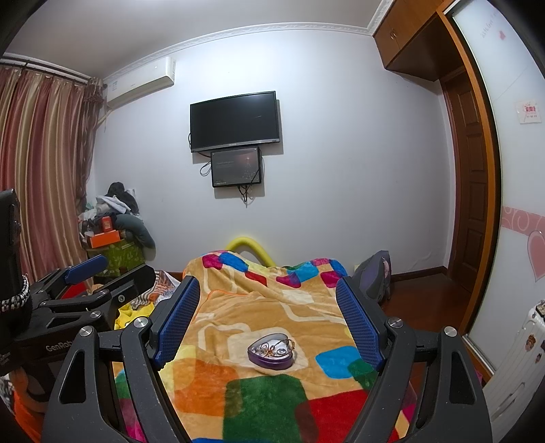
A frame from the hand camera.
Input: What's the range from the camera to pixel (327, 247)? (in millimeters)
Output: 1702
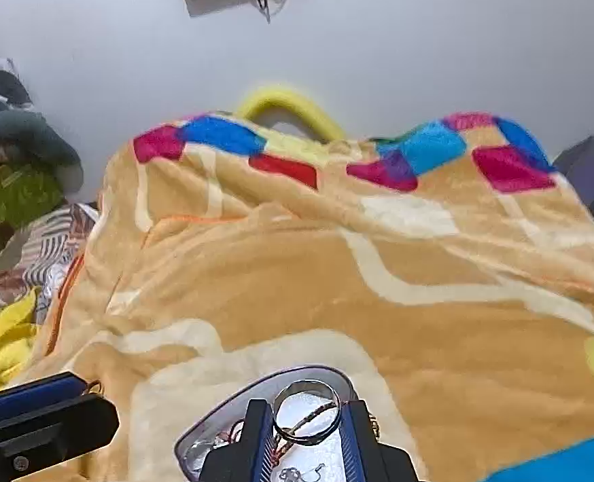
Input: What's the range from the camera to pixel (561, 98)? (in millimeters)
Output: 1189
